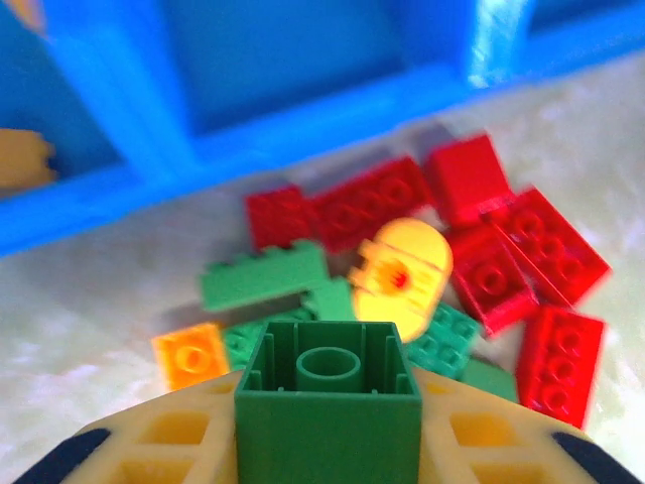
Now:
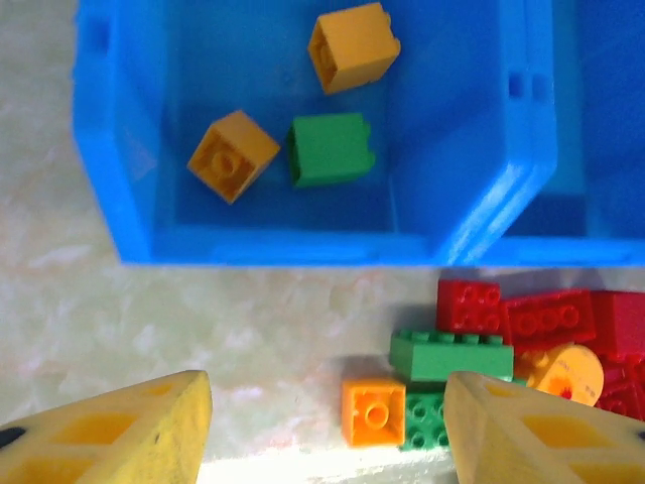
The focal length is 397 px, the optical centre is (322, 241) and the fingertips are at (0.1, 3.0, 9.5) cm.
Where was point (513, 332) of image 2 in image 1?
[328, 231]
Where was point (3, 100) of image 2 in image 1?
out of view
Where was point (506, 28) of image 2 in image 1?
out of view
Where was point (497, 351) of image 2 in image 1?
[302, 257]
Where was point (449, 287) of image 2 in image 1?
[248, 206]
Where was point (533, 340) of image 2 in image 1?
[358, 232]
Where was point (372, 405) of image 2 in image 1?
[181, 351]
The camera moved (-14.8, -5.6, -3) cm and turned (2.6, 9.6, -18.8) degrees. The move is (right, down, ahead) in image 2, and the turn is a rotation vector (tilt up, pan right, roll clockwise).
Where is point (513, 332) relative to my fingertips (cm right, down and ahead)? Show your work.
In image 1: (328, 231)
Lens distortion: small
Without the rotation = (328, 231) rotated by (-2.6, -9.6, 18.8) degrees = (262, 240)
Disparity in x = 262 − 513 = -251 px
Pixels from centre = 262 − 322 = -60 px
Depth = (focal length × move right − pixels from centre × move ahead) ÷ disparity = (397 × (-14.8) − (-60) × (-3)) ÷ (-251) = (-5875.6 − 180) ÷ (-251) = -6055.6 ÷ (-251) = 24.1 cm
Right of the camera = (x − centre x) × depth ÷ focal length = (513 − 322) × 24.1 ÷ 397 = 11.6 cm
Down from the camera = (y − centre y) × depth ÷ focal length = (332 − 241) × 24.1 ÷ 397 = 5.5 cm
From the fingertips = (right, down, depth) − fingertips = (11.6, 5.5, 24.1) − (0.1, 3.0, 9.5) = (11.5, 2.5, 14.6) cm
Between the fingers? no
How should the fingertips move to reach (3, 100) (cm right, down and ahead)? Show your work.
In image 1: out of view, so can't triangulate
Depth ≈ 20.6 cm
Right of the camera ≈ -16.7 cm
Down from the camera ≈ -7.4 cm
From the fingertips = (right, down, depth) − fingertips = (-16.7, -7.4, 20.6) − (0.1, 3.0, 9.5) = (-16.8, -10.4, 11.1) cm
Between the fingers? no
